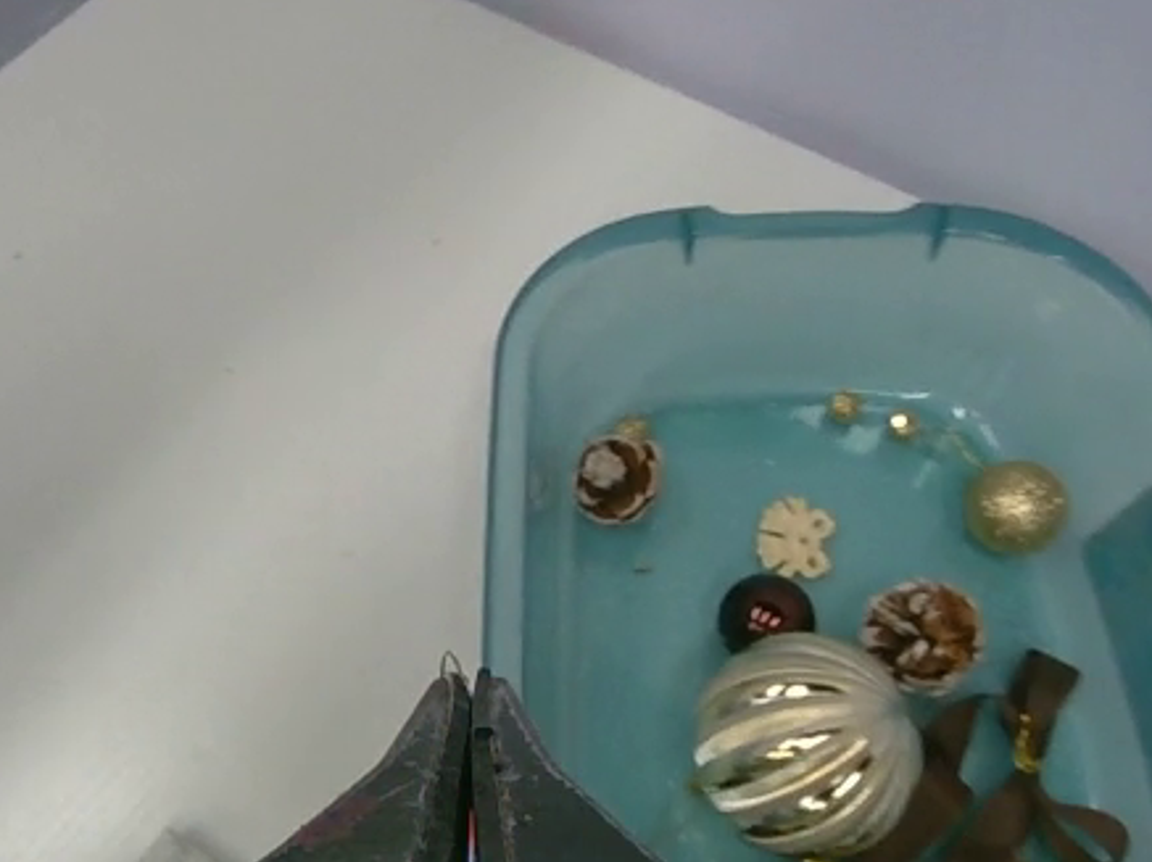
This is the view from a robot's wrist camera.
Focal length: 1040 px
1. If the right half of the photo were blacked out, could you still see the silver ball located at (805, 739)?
no
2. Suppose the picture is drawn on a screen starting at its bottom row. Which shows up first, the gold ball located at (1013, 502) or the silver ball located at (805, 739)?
the silver ball
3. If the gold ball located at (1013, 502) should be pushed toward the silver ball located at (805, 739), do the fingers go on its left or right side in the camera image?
right
